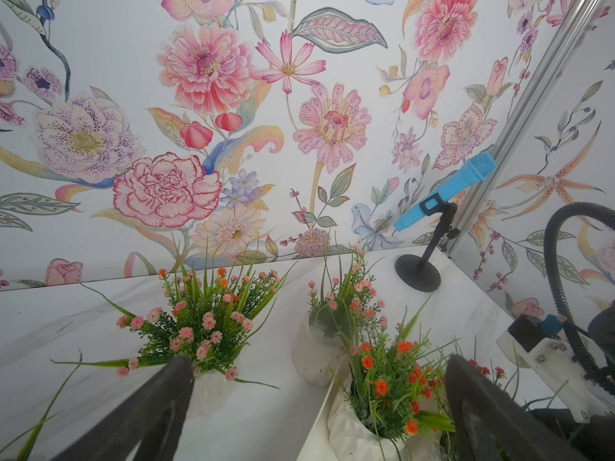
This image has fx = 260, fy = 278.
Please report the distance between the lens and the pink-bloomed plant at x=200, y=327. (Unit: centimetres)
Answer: 25.5 centimetres
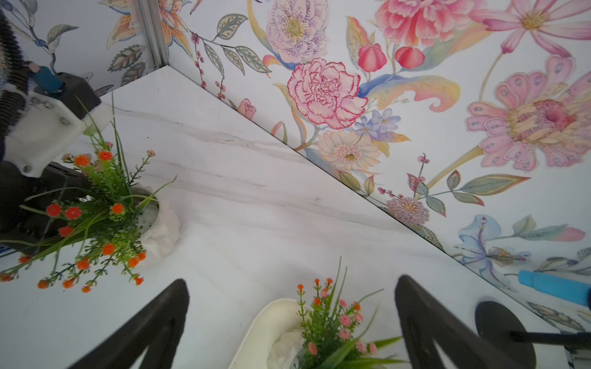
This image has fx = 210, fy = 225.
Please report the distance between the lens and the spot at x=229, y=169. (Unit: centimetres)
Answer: 44.1 centimetres
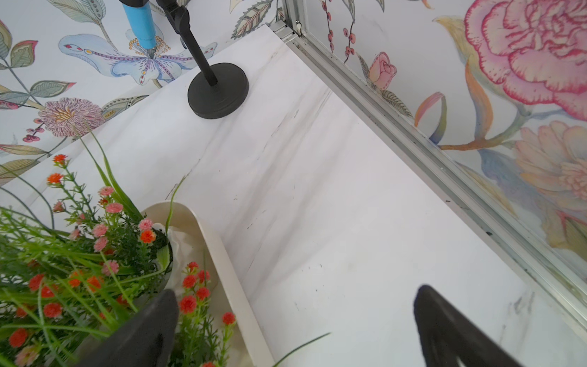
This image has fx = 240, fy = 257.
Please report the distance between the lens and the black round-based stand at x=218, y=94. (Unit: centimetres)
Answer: 39.9 centimetres
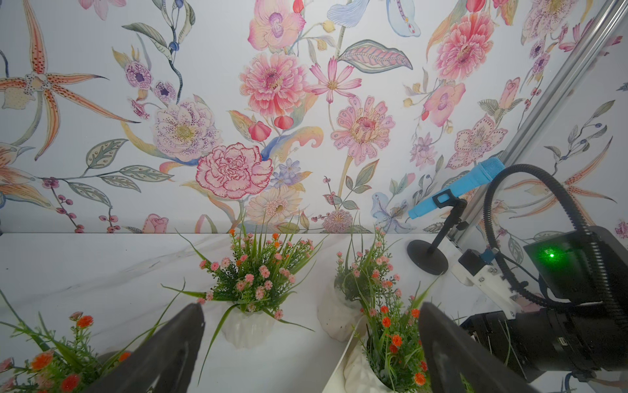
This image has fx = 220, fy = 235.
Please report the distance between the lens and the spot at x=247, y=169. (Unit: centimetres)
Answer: 48.5 centimetres
